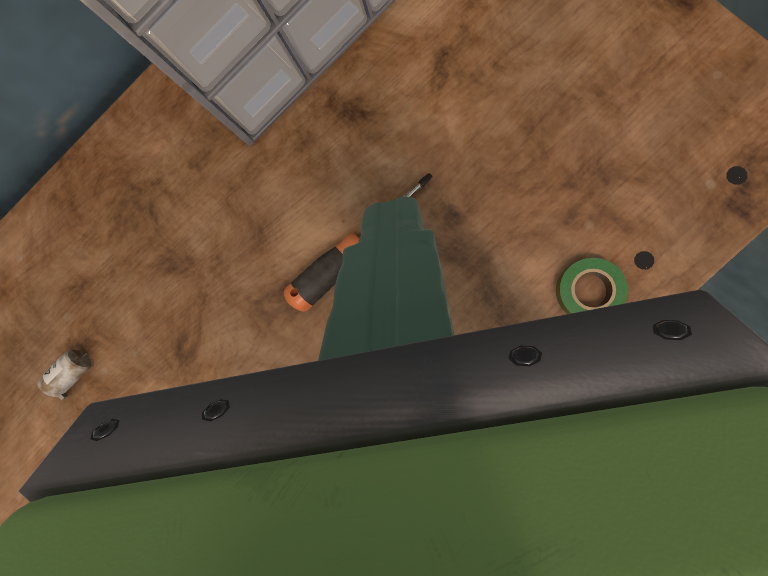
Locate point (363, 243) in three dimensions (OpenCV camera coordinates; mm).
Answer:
(-7, -14, 145)

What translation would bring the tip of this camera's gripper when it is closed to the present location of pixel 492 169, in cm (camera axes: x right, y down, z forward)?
(11.0, -10.1, 29.7)

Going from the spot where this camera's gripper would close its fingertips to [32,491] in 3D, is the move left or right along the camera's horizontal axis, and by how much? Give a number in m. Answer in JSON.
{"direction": "left", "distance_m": 0.059}

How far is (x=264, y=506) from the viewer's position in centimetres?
5.5

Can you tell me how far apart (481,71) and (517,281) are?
0.231 meters

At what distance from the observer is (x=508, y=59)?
0.488 metres

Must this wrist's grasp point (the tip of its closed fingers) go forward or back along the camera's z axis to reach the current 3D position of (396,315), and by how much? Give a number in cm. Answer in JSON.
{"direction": "back", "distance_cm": 7.9}

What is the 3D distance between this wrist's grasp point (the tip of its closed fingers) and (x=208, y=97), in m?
0.333

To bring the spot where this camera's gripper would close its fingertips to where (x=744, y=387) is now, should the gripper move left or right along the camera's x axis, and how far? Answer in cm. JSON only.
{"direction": "right", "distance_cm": 4.0}

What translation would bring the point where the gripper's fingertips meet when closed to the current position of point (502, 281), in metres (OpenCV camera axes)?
(0.118, 0.018, 0.287)

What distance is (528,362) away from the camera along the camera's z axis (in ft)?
0.217

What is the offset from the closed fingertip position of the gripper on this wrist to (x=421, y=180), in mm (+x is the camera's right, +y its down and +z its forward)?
(35, -90, 300)

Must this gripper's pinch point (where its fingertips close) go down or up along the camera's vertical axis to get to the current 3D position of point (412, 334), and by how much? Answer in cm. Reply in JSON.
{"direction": "down", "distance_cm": 3.4}

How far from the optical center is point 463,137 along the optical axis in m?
0.489

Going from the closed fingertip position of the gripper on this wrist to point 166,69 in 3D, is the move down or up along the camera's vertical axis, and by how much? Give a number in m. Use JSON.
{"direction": "up", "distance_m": 0.154}

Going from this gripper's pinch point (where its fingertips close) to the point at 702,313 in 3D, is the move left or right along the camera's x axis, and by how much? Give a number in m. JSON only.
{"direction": "right", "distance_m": 0.042}

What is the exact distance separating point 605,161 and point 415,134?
0.653 ft

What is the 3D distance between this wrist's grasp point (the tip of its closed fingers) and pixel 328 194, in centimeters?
34.0

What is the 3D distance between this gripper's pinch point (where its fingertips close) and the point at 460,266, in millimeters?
304

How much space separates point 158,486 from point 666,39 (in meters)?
0.586
